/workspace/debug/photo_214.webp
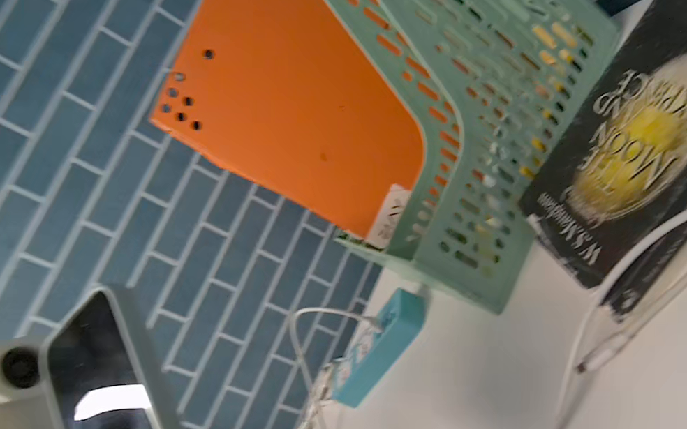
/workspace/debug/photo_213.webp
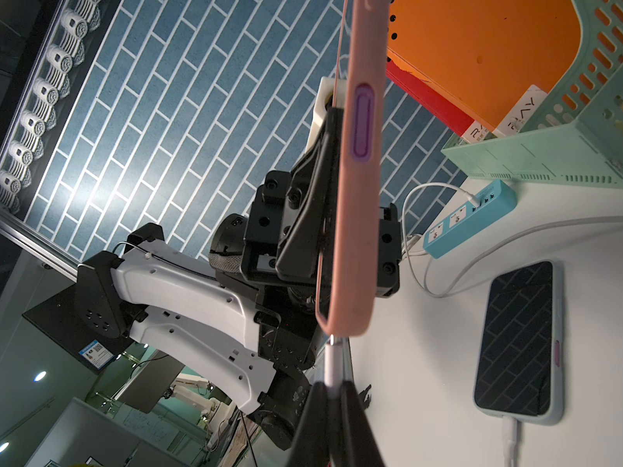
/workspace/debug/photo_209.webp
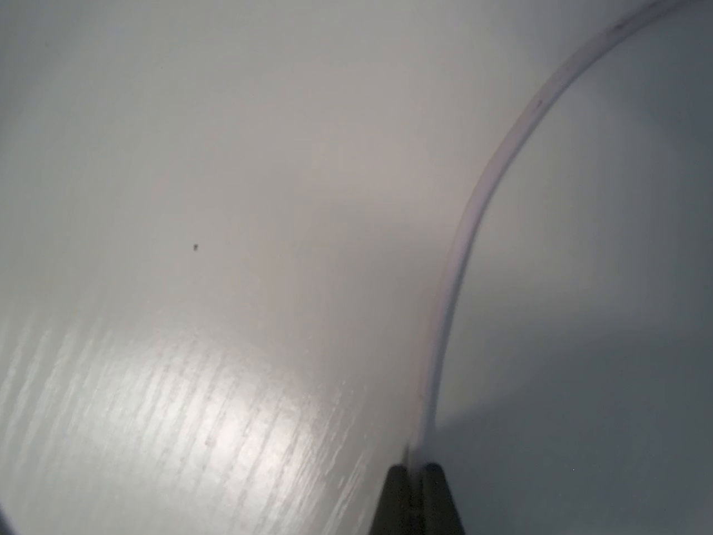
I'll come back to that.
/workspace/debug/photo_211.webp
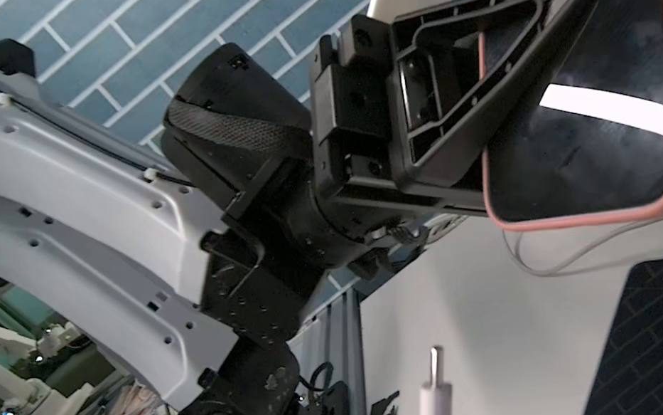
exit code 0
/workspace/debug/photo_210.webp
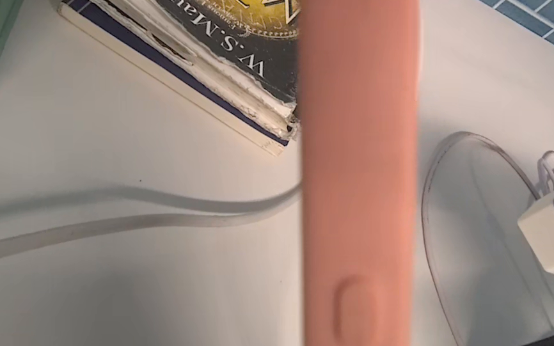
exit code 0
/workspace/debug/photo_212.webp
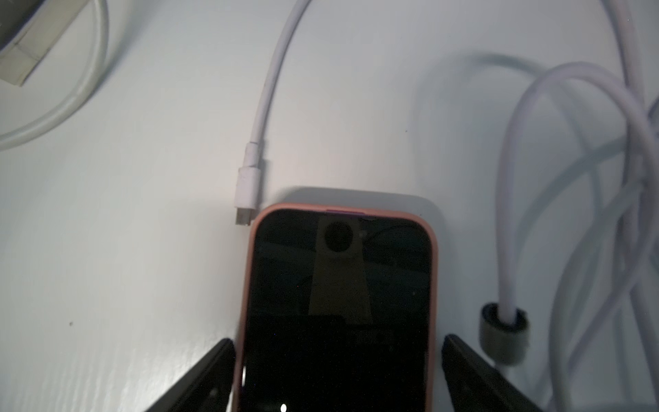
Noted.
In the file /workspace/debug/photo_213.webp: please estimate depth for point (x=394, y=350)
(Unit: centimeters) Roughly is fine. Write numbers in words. Forty-one centimetres
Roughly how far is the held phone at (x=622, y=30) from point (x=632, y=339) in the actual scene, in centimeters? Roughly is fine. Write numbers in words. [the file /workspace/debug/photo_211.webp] Twenty-six centimetres
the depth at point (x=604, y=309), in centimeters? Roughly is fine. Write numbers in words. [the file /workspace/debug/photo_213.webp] Nineteen centimetres
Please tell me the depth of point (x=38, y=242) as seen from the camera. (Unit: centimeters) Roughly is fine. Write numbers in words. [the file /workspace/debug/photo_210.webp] Eighteen centimetres
